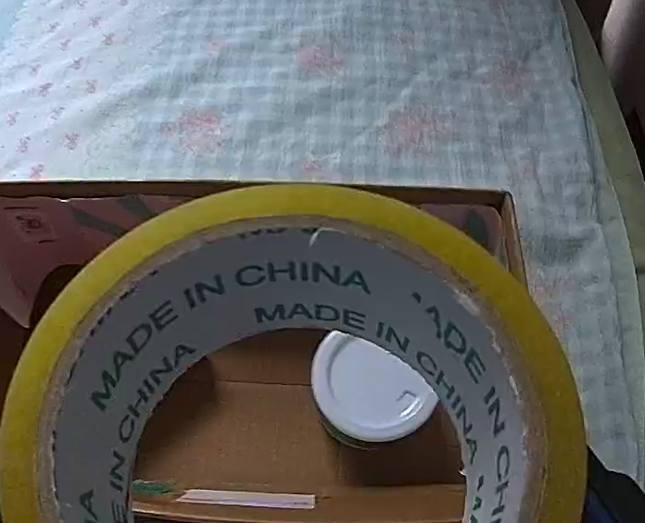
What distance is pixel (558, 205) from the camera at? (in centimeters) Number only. 40
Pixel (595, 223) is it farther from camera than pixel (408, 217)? Yes
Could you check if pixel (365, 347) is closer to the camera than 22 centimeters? No
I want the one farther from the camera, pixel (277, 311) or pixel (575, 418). pixel (277, 311)
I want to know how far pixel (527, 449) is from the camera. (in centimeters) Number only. 8
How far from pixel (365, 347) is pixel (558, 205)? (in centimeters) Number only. 20
